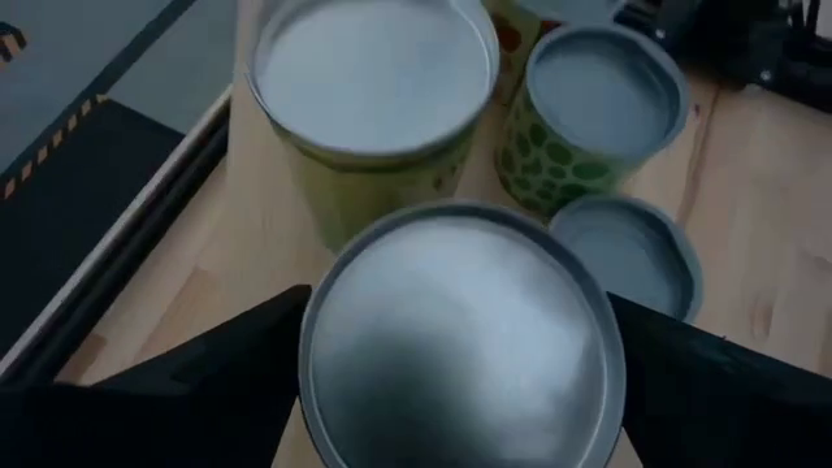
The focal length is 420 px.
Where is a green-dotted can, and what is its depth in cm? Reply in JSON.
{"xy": [592, 124], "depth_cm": 16.2}
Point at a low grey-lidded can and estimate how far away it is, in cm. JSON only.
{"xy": [628, 254], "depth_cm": 17.4}
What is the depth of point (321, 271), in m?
0.191
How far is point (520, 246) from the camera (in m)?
0.097
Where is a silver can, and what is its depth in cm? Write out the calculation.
Pixel: (463, 345)
Edge pixels: (300, 334), (619, 334)
Span in pixels = 619 - 300 = 319 px
True span: about 6.7 cm
Depth = focal length * true span / span in pixels = 420 * 6.7 / 319 = 8.8 cm
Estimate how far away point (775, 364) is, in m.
0.068
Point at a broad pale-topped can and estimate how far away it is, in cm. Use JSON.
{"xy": [375, 79], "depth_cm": 11.3}
